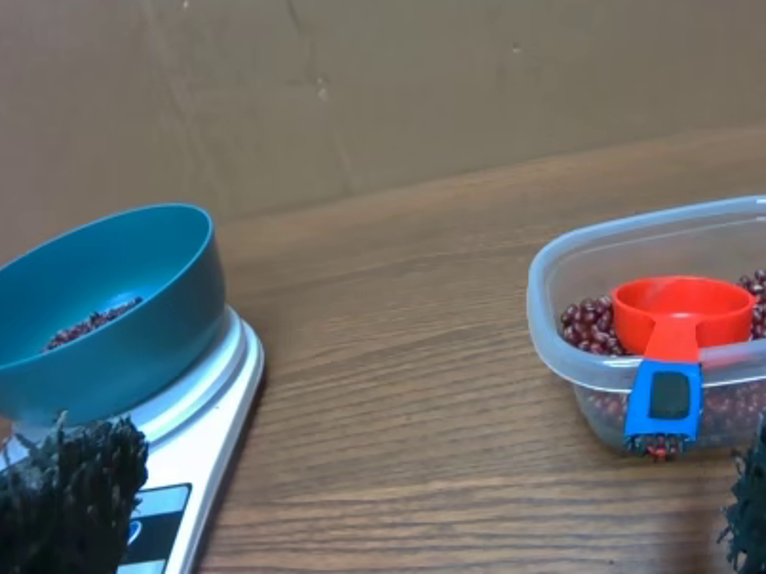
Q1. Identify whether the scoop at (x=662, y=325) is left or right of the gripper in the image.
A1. Right

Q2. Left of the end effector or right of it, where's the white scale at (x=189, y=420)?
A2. Left

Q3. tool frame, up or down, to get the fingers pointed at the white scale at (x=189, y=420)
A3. Down

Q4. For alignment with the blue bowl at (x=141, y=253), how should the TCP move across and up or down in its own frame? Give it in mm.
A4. Left 224 millimetres / down 130 millimetres

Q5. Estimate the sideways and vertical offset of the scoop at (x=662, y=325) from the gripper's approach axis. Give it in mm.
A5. Right 90 millimetres / down 75 millimetres

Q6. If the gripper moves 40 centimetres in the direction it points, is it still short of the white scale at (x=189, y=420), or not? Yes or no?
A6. No

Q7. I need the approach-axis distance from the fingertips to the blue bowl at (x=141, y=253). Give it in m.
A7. Approximately 0.325 metres

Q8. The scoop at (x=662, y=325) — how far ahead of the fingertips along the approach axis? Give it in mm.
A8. Approximately 150 millimetres

